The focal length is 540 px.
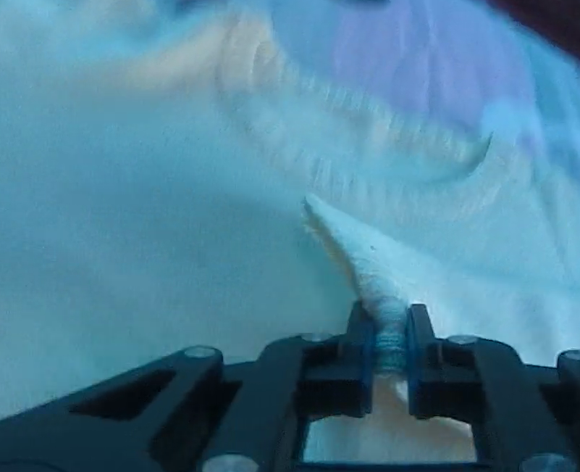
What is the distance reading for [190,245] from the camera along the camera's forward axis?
19.3cm

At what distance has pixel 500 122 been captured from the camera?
12.68 inches

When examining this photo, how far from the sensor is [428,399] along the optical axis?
99 millimetres

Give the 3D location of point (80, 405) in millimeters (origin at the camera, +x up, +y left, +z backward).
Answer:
(-28, 36, -82)

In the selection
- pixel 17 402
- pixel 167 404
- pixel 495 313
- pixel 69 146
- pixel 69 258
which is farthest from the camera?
pixel 495 313

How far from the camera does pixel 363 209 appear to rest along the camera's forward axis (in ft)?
0.763

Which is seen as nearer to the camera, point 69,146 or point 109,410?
point 109,410

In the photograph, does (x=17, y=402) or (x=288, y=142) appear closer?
(x=17, y=402)

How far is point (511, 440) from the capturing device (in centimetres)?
6.5

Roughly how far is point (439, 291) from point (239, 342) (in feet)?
0.291

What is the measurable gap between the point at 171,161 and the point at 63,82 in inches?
2.32

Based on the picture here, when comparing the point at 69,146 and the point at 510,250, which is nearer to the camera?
the point at 69,146

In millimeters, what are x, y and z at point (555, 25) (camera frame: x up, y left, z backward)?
(528, -654, -1166)

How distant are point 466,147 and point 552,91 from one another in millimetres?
160

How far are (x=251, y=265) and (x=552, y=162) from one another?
231 millimetres

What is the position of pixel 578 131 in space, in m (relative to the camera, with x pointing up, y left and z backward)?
(0.078, -0.218, -0.365)

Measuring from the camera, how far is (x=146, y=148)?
0.683 ft

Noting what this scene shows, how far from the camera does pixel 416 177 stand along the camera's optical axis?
25.7 centimetres

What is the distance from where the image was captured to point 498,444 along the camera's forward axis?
0.214ft

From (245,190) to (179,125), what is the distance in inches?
1.57

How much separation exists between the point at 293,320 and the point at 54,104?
0.126 m

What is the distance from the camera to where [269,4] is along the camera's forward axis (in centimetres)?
29.3

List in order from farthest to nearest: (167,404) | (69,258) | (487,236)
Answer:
(487,236), (69,258), (167,404)
